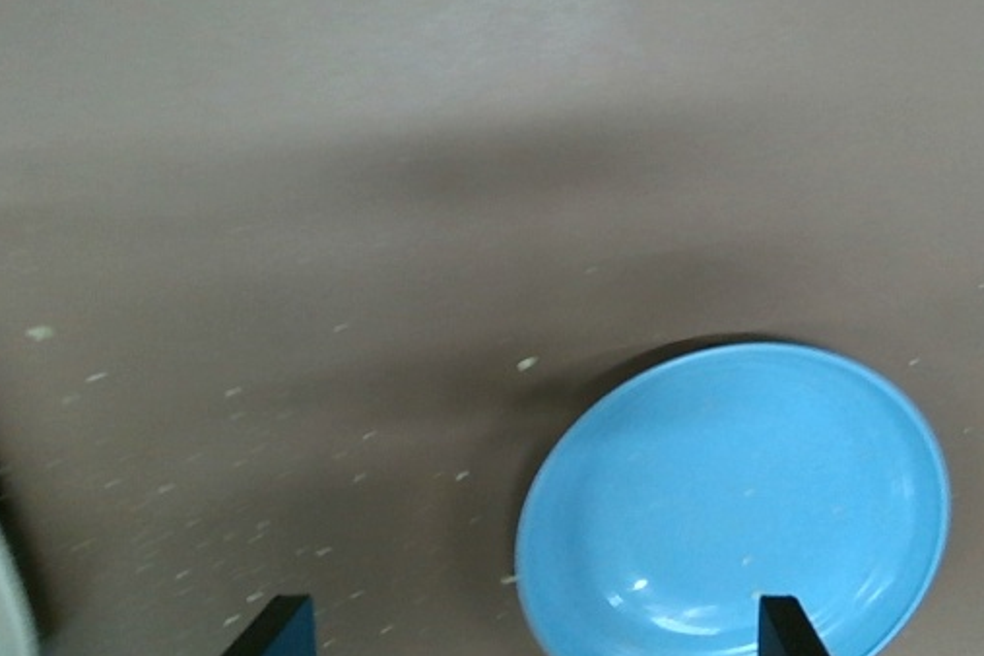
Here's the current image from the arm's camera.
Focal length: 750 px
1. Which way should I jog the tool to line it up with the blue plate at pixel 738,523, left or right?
right
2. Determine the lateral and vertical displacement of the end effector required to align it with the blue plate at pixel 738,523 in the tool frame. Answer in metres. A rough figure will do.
right by 0.08m, down by 0.05m
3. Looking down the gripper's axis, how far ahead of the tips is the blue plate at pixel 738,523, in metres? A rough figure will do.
0.19m
